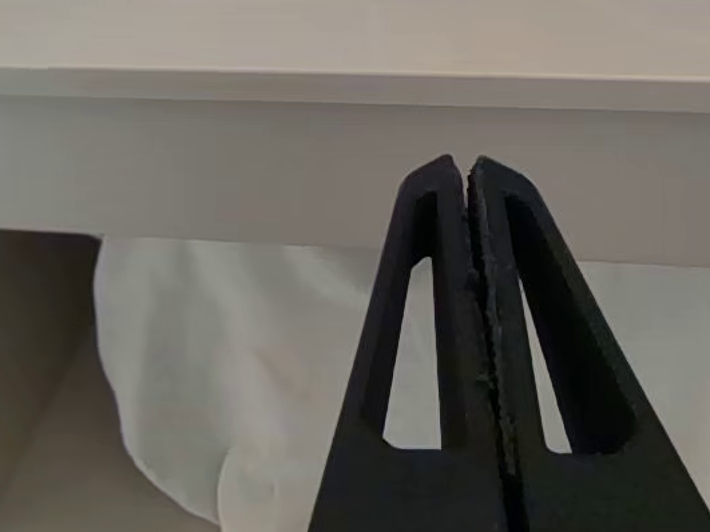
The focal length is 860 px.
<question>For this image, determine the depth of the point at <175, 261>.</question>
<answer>57.2 centimetres, roughly.</answer>
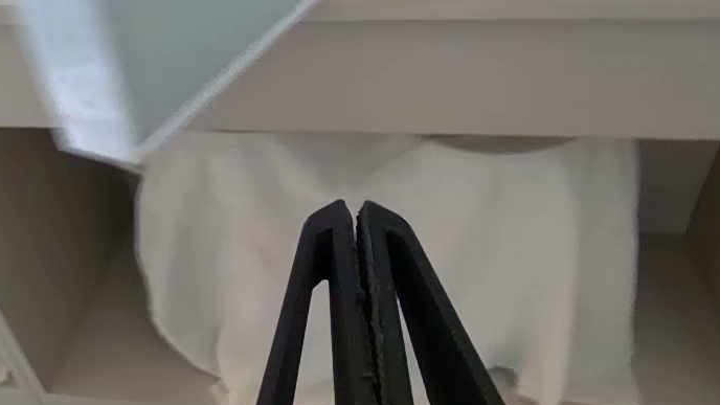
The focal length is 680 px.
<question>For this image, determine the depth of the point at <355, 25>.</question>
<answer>44.0 centimetres, roughly.</answer>
